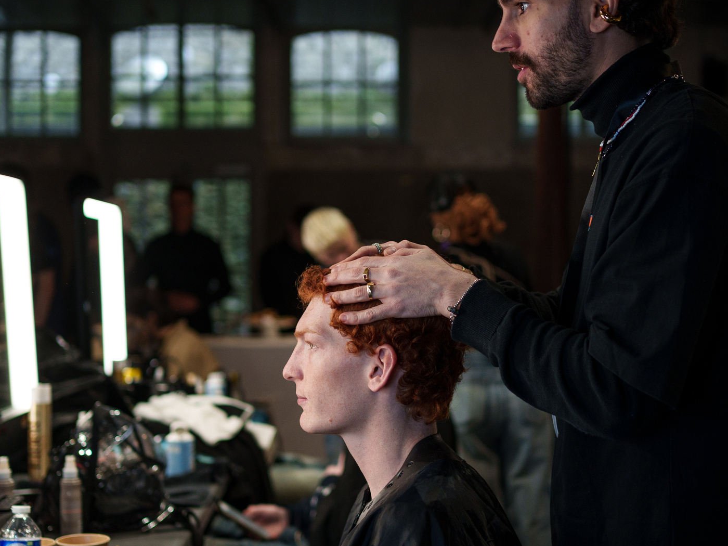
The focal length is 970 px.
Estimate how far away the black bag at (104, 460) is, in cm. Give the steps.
Endpoints: (37, 506), (172, 506)
Real size ≈ 29.8 cm
Size in the image = 172 − 37 = 135 px
Depth = focal length × real size / size in the image = 970 × 29.8 / 135 = 214.1 cm
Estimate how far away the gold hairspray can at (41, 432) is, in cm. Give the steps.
Endpoints: (41, 383), (38, 481)
Real size ≈ 23.8 cm
Size in the image = √((41 − 38)² + (481 − 383)²) = 98 px
Depth = focal length × real size / size in the image = 970 × 23.8 / 98 = 235.6 cm
